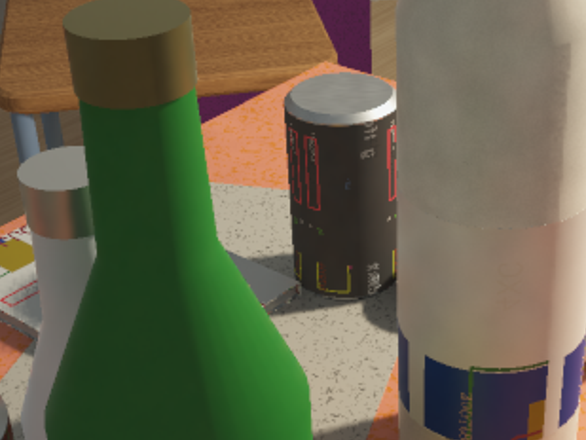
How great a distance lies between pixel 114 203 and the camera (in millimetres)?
302

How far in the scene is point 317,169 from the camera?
2.229 feet

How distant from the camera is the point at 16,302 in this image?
72.4 cm

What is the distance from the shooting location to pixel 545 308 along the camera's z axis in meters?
0.508
